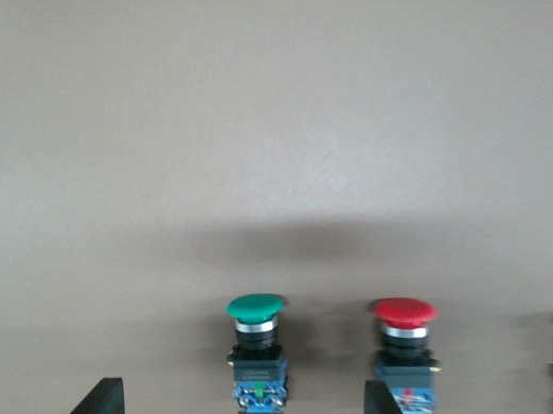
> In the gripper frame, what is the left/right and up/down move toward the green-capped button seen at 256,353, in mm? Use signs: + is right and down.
[-1, 30]
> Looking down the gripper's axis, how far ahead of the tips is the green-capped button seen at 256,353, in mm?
114
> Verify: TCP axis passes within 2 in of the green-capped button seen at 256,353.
yes
